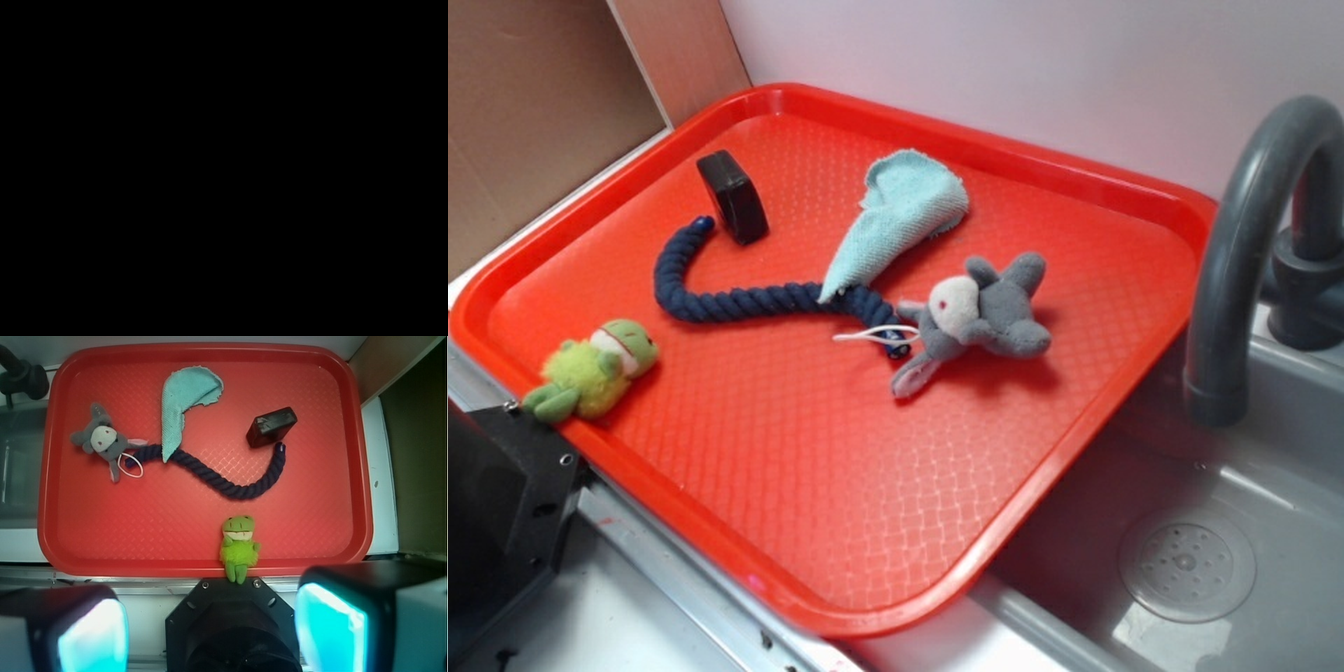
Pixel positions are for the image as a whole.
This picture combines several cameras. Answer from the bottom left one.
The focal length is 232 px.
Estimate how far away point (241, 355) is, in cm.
29.4
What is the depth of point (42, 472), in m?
0.270
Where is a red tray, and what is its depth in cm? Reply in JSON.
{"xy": [336, 540], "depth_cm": 28.4}
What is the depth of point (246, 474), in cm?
28.8
